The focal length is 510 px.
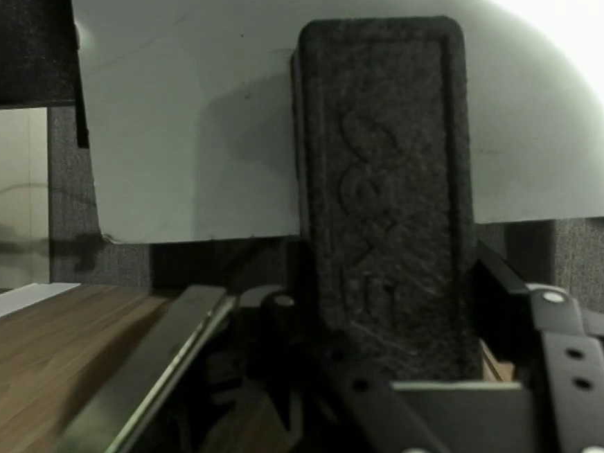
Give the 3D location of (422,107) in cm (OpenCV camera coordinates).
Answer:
(3.6, -3.6, 15.3)

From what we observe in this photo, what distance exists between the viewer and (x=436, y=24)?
152 mm

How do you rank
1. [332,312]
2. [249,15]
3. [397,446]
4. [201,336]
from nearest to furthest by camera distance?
1. [397,446]
2. [201,336]
3. [332,312]
4. [249,15]

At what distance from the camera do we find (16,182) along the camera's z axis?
1335mm

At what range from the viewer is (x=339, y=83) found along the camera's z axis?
0.152 meters

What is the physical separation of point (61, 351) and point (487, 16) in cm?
85.5

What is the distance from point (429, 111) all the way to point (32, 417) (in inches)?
25.72

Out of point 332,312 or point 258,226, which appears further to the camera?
point 258,226

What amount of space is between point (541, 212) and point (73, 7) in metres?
0.203

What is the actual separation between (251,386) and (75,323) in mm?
989

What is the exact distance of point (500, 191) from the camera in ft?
0.619

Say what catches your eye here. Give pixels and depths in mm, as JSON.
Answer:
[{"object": "dark grey felt eraser", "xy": [387, 144], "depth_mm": 151}]

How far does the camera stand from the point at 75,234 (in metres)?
1.336

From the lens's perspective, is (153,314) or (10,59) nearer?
(10,59)

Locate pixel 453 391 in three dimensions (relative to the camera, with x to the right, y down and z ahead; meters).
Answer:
(0.028, 0.031, 0.095)

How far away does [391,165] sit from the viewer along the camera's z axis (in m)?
0.151

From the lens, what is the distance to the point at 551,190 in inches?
7.32

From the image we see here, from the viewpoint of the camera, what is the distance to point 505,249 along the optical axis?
1.177 metres
